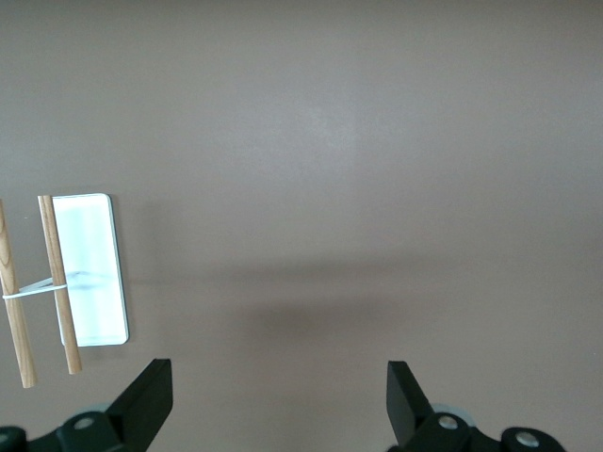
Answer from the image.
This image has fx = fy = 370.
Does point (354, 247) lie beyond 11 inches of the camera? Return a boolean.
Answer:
True
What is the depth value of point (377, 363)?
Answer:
~22.8 inches
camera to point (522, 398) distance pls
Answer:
~22.8 inches
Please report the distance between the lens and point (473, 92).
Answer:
~20.3 inches
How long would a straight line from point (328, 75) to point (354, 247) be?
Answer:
~9.9 inches
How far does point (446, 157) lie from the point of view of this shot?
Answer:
~20.9 inches
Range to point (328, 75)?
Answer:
~20.4 inches
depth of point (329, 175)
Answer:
~21.2 inches
